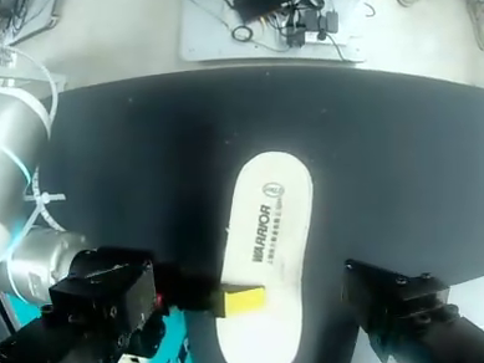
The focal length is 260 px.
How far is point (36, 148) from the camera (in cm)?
21.0
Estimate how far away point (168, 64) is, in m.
1.073
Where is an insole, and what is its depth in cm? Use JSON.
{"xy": [274, 192], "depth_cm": 21.5}
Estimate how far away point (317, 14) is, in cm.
87.4
